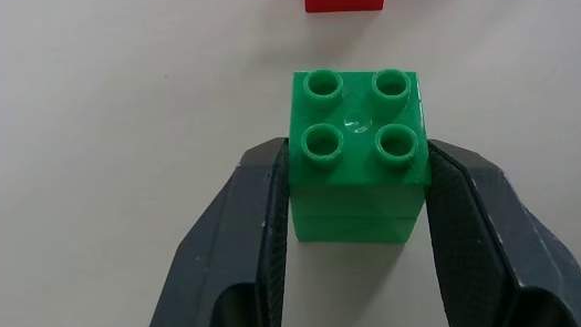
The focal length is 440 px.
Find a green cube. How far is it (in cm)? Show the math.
Pixel: (359, 150)
Endpoints: (290, 155), (427, 155)
Span in pixels = 427 − 290 = 137 px
Real span ≈ 2.8 cm
Distance from the camera = focal length × real span / span in pixels = 440 × 2.8 / 137 = 9.0 cm
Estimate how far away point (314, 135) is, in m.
0.088
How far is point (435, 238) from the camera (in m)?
0.087
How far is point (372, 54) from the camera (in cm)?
15.7
